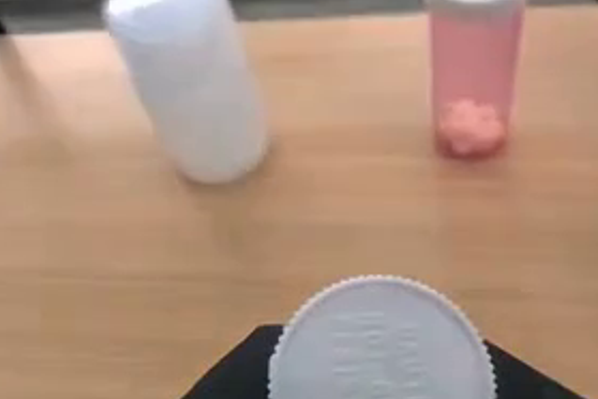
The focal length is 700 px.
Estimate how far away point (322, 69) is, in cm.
24.1
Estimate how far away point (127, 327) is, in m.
0.20
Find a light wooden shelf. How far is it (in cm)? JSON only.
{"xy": [61, 357], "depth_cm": 19.8}
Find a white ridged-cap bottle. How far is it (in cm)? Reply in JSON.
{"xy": [380, 395], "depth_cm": 6.4}
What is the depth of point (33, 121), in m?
0.25
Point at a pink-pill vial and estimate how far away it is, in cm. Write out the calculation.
Pixel: (476, 39)
Edges: (429, 42), (519, 42)
Size in pixels = 519 - 429 = 90 px
True size ≈ 2.2 cm
Depth = focal length × true size / size in pixels = 700 × 2.2 / 90 = 17.1 cm
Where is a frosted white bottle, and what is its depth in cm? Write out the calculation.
Pixel: (189, 69)
Edges: (139, 93), (243, 44)
Size in pixels = √((243 - 139)² + (93 - 44)²) = 115 px
True size ≈ 3.2 cm
Depth = focal length × true size / size in pixels = 700 × 3.2 / 115 = 19.5 cm
